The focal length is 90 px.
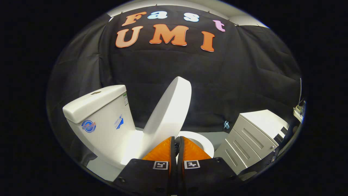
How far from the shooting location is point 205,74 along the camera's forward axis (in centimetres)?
96.1

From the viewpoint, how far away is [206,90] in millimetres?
1041

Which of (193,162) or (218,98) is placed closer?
(193,162)

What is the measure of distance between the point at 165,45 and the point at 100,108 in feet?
3.017

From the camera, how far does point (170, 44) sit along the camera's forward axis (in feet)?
2.535

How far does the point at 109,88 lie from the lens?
325mm

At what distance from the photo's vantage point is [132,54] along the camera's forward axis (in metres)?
0.763

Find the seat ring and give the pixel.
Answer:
(202,141)

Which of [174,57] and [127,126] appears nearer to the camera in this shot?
[127,126]

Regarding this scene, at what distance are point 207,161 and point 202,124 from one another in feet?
4.211

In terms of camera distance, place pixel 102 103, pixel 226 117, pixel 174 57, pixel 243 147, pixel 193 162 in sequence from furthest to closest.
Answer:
1. pixel 226 117
2. pixel 174 57
3. pixel 243 147
4. pixel 102 103
5. pixel 193 162

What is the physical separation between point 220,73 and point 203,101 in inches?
18.53

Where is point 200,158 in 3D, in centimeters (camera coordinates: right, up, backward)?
(2.6, -7.3, -7.8)

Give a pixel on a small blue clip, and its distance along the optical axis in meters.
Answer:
(226, 125), 1.348 meters

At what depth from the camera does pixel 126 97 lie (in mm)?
442

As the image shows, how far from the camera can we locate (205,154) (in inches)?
3.31

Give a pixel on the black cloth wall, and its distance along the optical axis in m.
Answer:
(231, 81), 1.033 m

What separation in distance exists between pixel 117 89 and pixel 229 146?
0.844 meters

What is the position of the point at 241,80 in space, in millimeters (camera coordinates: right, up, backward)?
(961, 355, -1028)

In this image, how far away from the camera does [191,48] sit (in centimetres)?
82.0

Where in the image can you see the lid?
[168, 109]
